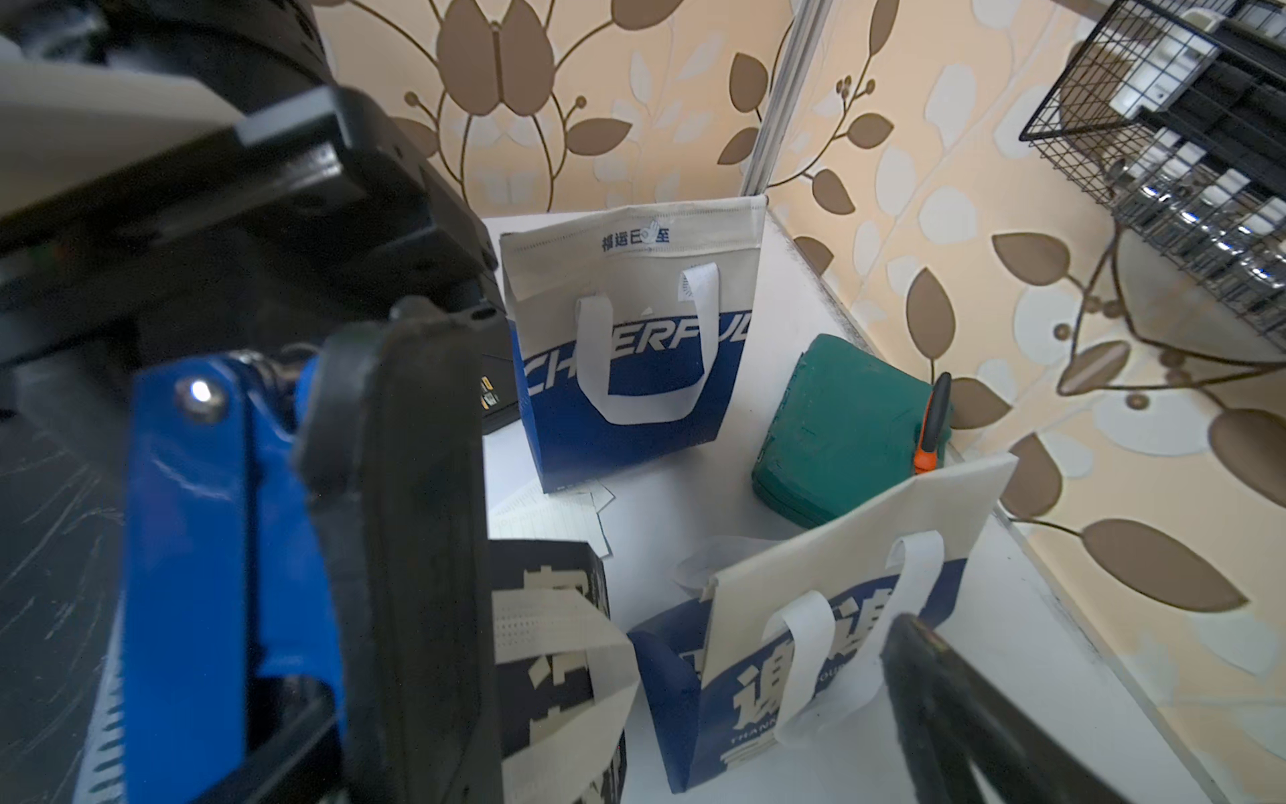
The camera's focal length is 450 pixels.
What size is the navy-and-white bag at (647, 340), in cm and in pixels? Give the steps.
Actual span ≈ 19.0 cm
Endpoints: (515, 358), (748, 328)
Span in pixels = sqrt((748 - 515)^2 + (358 - 328)^2) = 235 px
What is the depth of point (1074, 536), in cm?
50.5
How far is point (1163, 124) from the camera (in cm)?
27.6
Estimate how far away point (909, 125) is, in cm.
58.8
